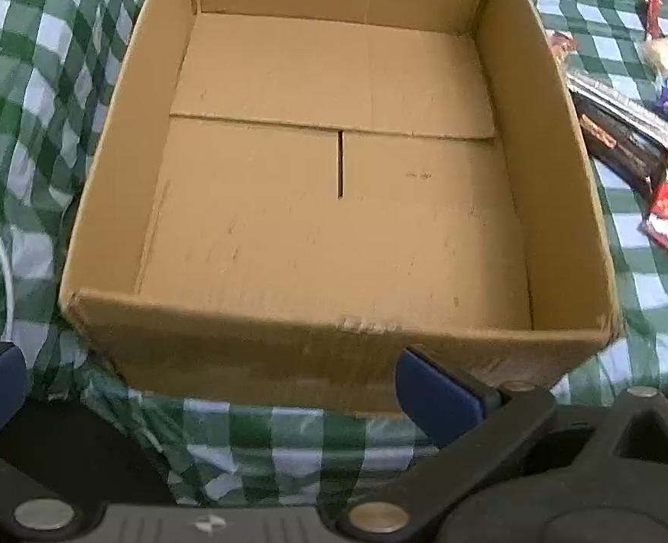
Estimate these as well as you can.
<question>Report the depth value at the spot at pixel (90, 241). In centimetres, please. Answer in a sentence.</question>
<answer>It's 28 cm away.</answer>
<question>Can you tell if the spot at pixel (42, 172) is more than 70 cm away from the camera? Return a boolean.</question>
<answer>False</answer>
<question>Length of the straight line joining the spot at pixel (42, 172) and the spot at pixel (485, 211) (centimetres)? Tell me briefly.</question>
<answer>roughly 32 cm</answer>
